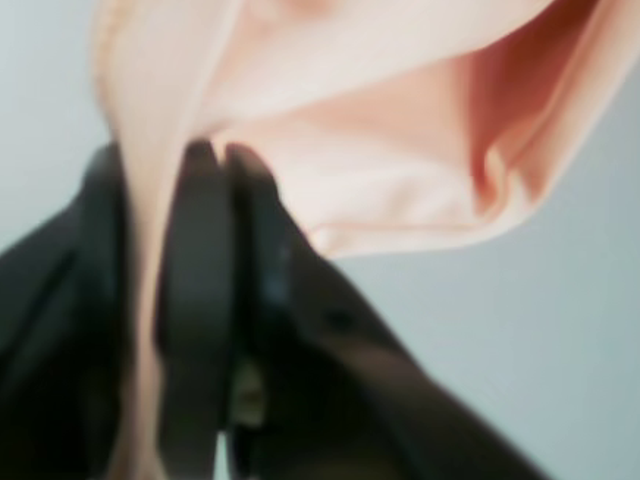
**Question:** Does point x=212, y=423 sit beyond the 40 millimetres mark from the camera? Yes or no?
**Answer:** yes

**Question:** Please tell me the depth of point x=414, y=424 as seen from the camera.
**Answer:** roughly 73 millimetres

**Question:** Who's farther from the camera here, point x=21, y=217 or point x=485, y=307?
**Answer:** point x=21, y=217

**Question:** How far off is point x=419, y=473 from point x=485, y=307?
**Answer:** roughly 171 millimetres

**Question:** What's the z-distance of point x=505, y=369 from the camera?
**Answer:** roughly 235 millimetres

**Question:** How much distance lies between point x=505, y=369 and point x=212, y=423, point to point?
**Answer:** roughly 154 millimetres

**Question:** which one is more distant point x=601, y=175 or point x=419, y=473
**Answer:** point x=601, y=175

